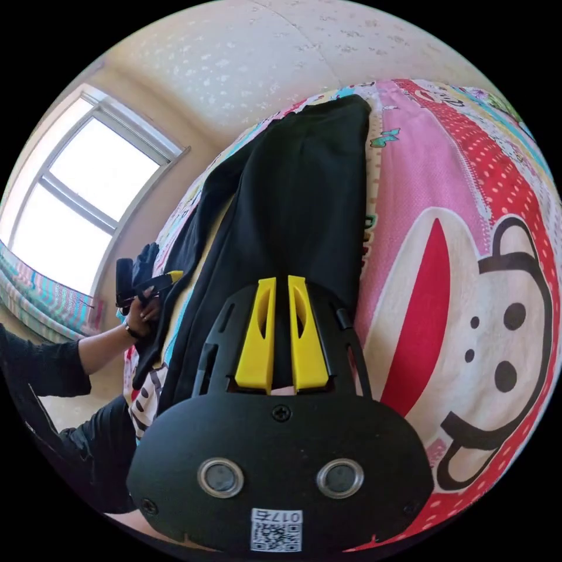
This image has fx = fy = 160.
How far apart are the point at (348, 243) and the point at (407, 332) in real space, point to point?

About 0.087m

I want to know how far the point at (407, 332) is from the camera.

About 0.091m

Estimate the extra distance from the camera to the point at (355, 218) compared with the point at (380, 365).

About 0.047m

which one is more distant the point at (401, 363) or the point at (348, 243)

The point at (348, 243)

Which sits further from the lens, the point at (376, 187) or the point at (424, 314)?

The point at (376, 187)

